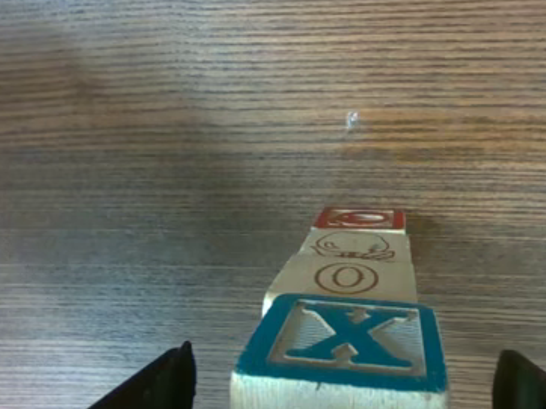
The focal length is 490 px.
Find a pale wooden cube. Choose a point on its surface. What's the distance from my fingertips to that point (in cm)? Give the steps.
Where the fingertips would meet: at (342, 373), depth ≈ 9.5 cm
Pale wooden cube: at (340, 385), depth ≈ 6.4 cm
Ahead = object depth - fingertip depth = 6.4 - 9.5 = -3.1 cm
Right of the fingertips ≈ 0.0 cm
Down from the fingertips ≈ -1.0 cm
Distance = sqrt(ahead^2 + right^2 + down^2) = sqrt((-3.1)^2 + 0.0^2 + (-1.0)^2) = 3.3 cm
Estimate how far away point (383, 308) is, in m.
0.088
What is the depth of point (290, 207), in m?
0.186
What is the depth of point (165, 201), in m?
0.191
